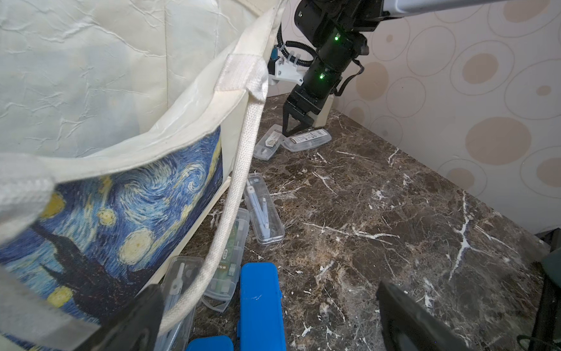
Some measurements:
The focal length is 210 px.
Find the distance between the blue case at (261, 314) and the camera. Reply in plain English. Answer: Approximately 25.0 centimeters.
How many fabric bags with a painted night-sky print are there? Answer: There is one.
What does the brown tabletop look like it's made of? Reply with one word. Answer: Marble
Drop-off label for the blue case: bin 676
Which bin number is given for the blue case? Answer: Bin 676
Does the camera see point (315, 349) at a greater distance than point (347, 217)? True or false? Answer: false
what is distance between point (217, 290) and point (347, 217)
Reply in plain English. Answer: roughly 25.1 centimeters
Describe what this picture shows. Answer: A white-lined fabric bag with a swirling night-sky print stands on a brown marbled surface beside several clear plastic cases and a blue one, with a black robotic gripper in the background.
